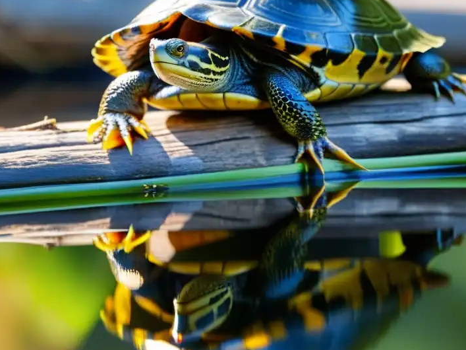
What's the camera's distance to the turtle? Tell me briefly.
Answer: 16.4 in from the camera.
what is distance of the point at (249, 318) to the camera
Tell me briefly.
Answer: Depth: 11.3 in.
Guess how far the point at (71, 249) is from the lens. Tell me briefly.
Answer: I'd estimate 13.5 in.
